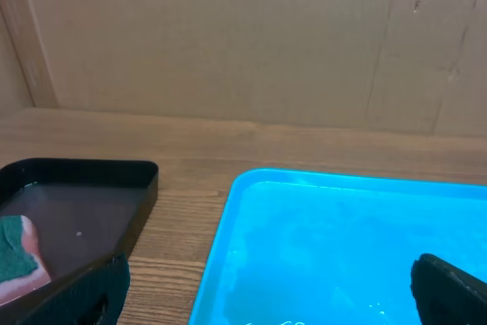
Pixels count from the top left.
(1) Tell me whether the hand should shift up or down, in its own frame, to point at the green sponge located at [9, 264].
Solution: Down
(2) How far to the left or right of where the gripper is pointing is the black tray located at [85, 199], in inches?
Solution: 9.2 inches left
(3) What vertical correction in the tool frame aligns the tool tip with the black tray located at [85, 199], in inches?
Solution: 5.1 inches down
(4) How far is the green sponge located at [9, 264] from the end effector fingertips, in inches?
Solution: About 11.2 inches
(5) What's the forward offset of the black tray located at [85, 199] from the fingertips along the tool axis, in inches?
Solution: About 9.4 inches
